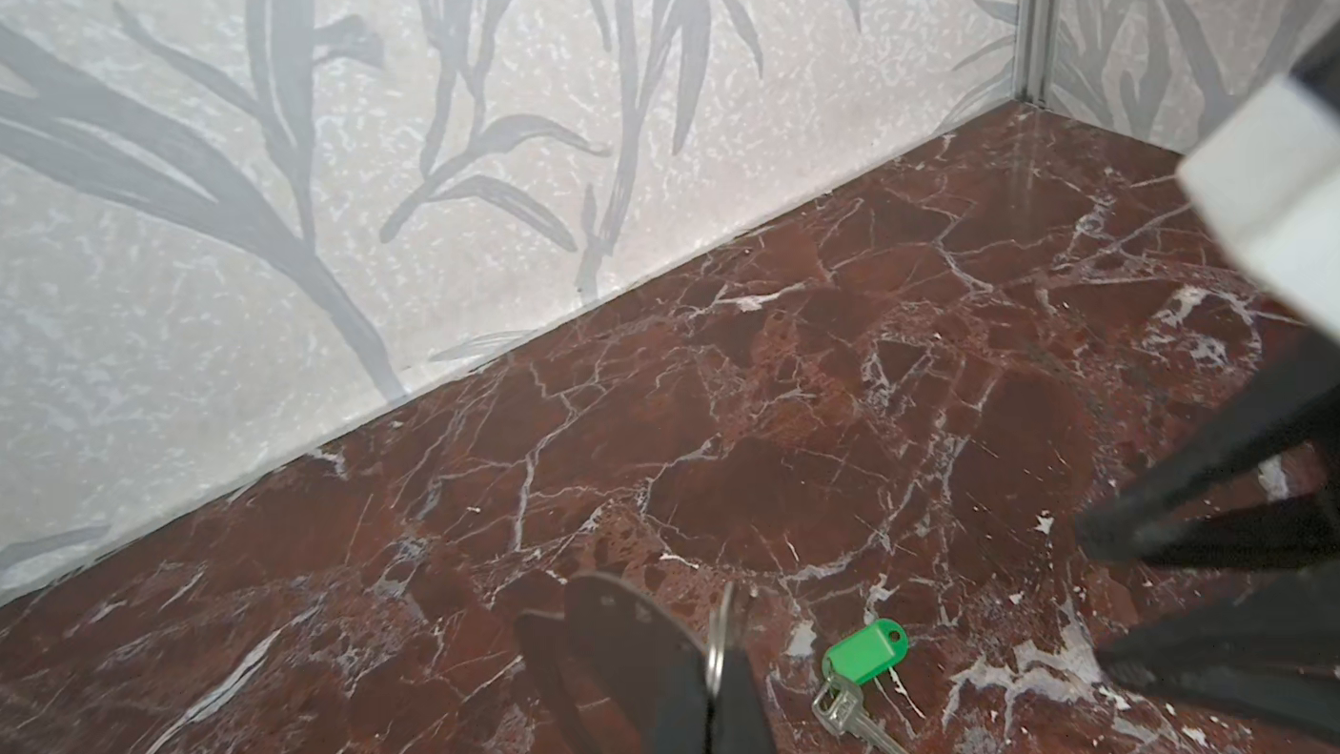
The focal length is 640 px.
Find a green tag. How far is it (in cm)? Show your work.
Position in the image: (872, 650)
Edges: (836, 672), (906, 631)
Size in the image = √((906 − 836)² + (672 − 631)²) = 81 px
Actual size ≈ 4.3 cm
Depth = focal length × actual size ÷ size in the image = 640 × 4.3 ÷ 81 = 34.0 cm
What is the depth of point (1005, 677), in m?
0.326
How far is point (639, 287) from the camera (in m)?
0.644
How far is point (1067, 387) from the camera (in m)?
0.449
